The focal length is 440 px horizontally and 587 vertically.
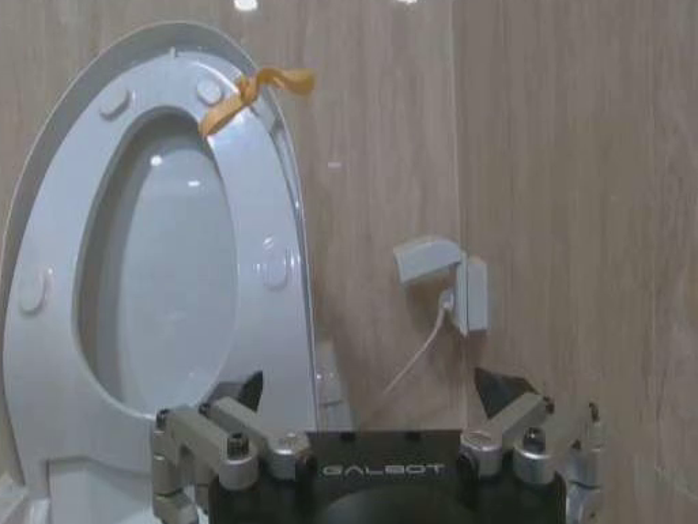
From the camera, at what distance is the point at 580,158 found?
0.468 m

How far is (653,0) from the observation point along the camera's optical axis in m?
0.343

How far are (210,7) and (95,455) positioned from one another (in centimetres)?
62.9

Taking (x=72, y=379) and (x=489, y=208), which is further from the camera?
(x=489, y=208)

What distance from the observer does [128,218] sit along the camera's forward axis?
1.956 ft

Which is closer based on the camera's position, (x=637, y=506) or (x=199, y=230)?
(x=637, y=506)

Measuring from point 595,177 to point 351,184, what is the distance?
472 millimetres

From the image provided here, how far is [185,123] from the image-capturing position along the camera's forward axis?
59.8 cm

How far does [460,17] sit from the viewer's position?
84.2cm

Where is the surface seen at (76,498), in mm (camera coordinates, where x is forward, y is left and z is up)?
(560, 347, -226)

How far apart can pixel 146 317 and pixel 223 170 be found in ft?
0.604

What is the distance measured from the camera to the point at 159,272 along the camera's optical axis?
1.955ft

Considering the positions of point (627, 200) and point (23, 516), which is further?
point (23, 516)

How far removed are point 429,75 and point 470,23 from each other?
0.102 meters

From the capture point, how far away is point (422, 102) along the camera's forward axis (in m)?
0.842

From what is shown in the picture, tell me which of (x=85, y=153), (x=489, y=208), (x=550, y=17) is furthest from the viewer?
(x=489, y=208)

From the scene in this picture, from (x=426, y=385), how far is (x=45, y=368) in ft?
1.938

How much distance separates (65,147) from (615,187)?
656 millimetres

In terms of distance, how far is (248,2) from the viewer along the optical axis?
0.843 m

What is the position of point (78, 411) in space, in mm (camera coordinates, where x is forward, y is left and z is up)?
(530, 328, -136)

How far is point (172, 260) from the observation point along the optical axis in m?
0.598

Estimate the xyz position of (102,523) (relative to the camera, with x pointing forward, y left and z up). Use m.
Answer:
(0.565, 0.316, -0.252)

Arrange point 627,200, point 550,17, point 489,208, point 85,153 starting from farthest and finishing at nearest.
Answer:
point 489,208, point 85,153, point 550,17, point 627,200
